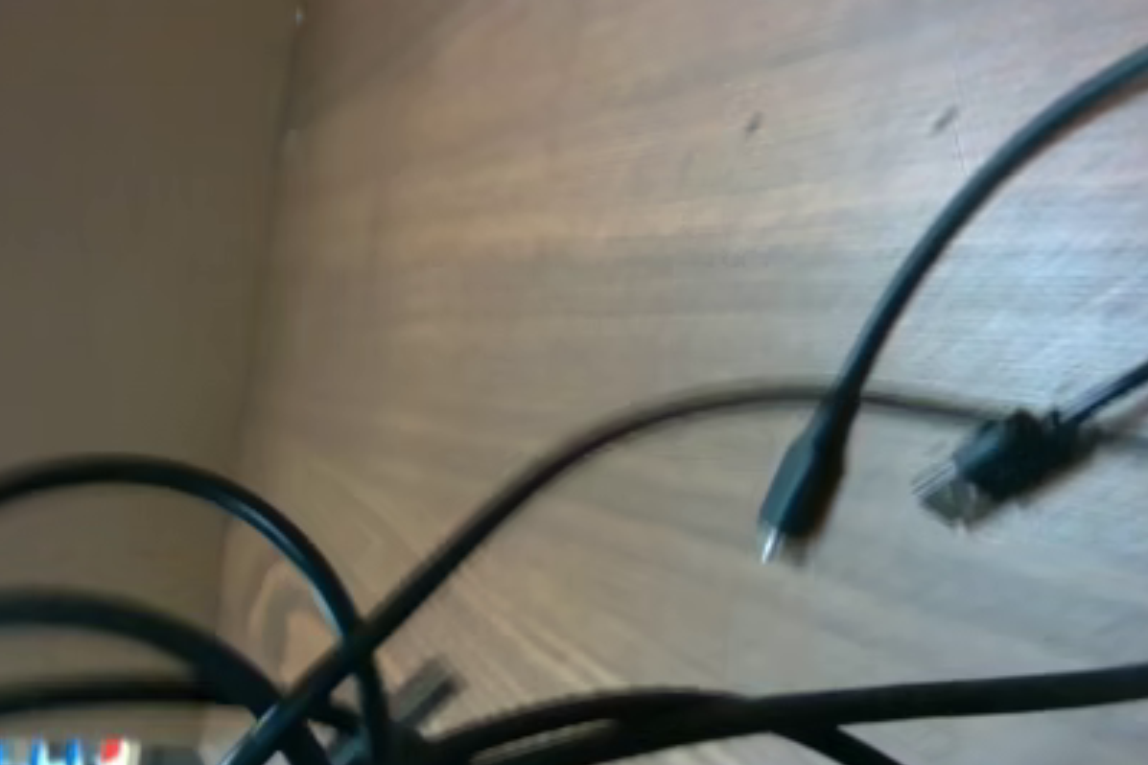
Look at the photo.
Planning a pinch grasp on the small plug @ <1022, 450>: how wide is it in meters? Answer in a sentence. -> It's about 0.016 meters across.
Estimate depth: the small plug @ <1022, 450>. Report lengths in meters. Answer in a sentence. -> Its depth is about 0.185 meters.
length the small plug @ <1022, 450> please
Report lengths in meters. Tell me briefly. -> About 0.034 meters.
